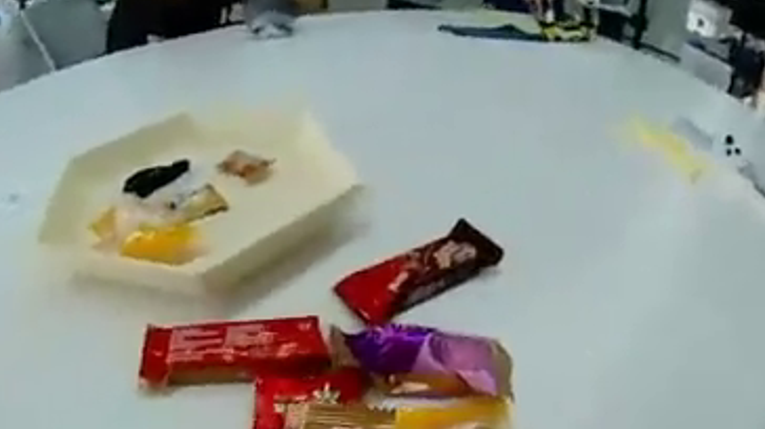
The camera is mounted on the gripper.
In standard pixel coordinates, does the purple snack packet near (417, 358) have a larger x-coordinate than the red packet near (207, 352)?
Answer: Yes.
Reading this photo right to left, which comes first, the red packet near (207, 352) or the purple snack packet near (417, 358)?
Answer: The purple snack packet.
